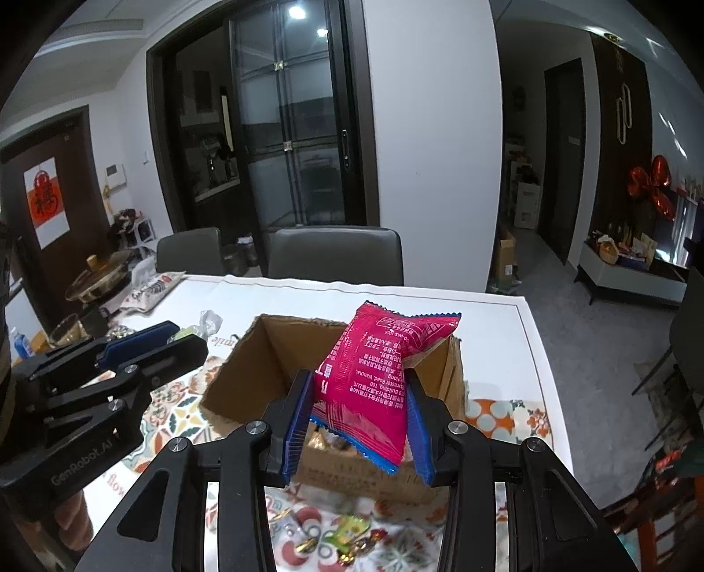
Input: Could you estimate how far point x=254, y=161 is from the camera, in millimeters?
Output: Its depth is about 1383 millimeters.
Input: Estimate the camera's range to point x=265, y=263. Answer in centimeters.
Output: It's about 178.8 centimeters away.
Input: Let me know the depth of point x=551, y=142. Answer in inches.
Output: The depth is 82.6 inches.
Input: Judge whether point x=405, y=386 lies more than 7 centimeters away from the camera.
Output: Yes.
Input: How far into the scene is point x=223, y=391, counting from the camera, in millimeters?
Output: Estimated at 249 millimeters.
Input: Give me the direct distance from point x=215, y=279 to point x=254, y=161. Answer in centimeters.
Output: Around 101.4 centimeters.
